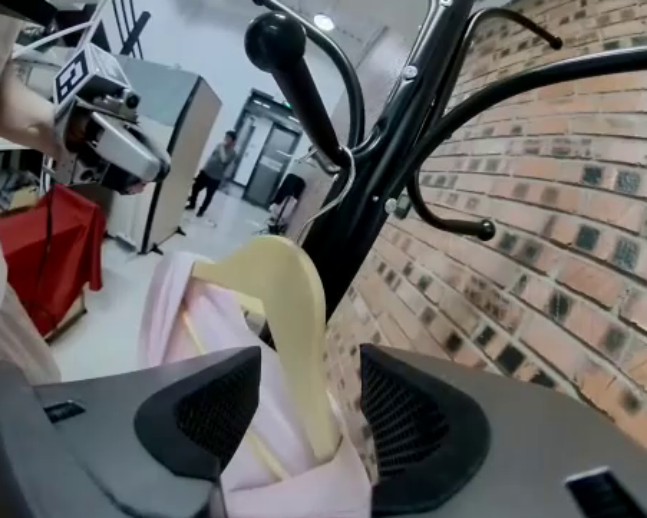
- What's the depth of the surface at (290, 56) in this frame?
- Around 5.6 cm.
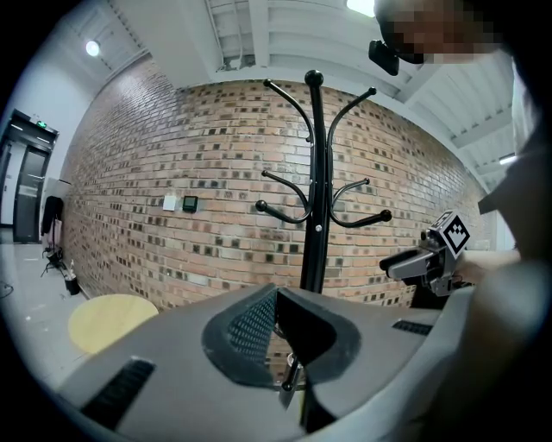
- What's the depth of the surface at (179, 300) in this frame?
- Around 64.4 cm.
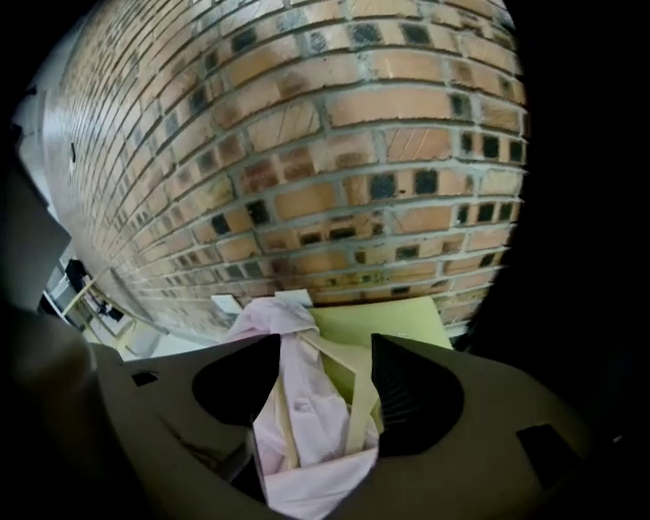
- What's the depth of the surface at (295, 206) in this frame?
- Around 26.3 cm.
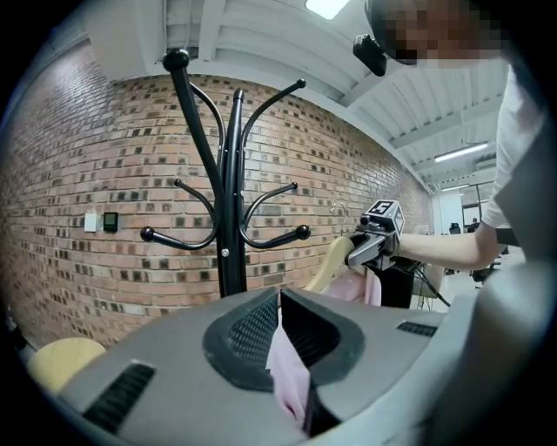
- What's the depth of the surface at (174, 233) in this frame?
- Around 50.1 cm.
